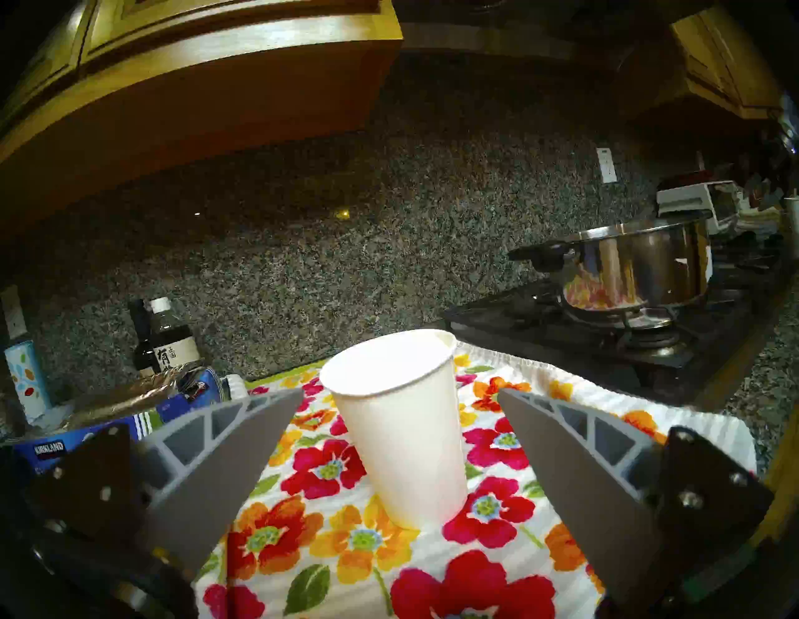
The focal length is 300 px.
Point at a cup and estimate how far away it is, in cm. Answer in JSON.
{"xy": [403, 441], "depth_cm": 15.2}
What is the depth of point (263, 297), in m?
0.60
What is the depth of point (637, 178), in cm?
91.7
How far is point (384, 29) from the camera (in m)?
0.36
